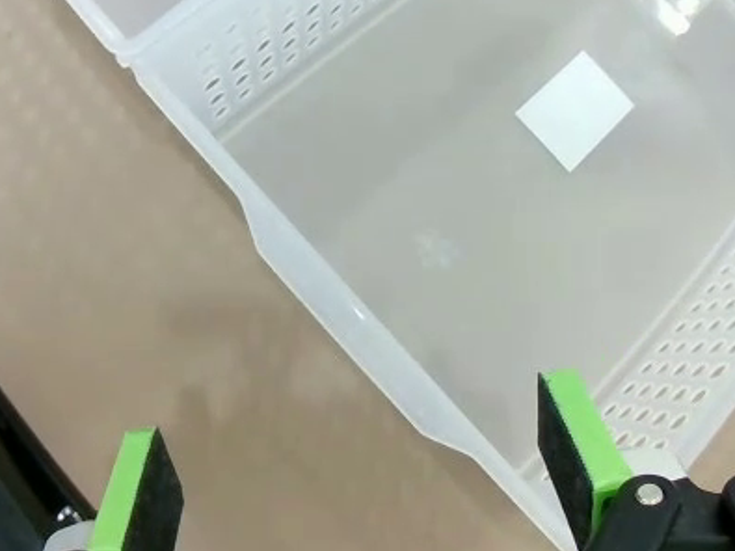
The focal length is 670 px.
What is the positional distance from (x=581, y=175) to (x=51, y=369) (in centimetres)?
23.5

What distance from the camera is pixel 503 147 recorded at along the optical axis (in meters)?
0.279

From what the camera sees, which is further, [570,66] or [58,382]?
[570,66]

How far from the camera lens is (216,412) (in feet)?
0.825

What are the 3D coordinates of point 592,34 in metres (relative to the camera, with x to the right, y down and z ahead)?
(0.107, -0.112, 0.292)

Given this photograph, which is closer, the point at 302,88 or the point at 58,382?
the point at 58,382

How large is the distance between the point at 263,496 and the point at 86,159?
0.152m

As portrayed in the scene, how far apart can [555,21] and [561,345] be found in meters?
0.148

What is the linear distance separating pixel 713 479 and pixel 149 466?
257 mm

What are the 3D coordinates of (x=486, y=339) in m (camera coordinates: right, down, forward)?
(0.048, 0.026, 0.267)

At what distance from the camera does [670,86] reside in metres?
0.295

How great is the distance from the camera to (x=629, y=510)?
0.095 metres

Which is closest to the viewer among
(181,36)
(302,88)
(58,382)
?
(181,36)

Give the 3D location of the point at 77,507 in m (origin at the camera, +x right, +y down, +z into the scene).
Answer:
(-0.109, 0.090, 0.231)

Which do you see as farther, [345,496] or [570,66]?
[570,66]

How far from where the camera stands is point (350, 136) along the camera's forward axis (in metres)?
0.271

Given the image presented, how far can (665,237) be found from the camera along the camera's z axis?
0.283m

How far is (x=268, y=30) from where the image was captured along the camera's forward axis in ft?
0.755

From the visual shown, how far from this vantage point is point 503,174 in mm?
277

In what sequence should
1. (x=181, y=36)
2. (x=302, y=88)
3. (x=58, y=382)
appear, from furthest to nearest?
(x=302, y=88) → (x=58, y=382) → (x=181, y=36)

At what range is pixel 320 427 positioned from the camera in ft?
0.839

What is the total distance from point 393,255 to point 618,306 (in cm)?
10.0

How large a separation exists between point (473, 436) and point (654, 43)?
0.219 m
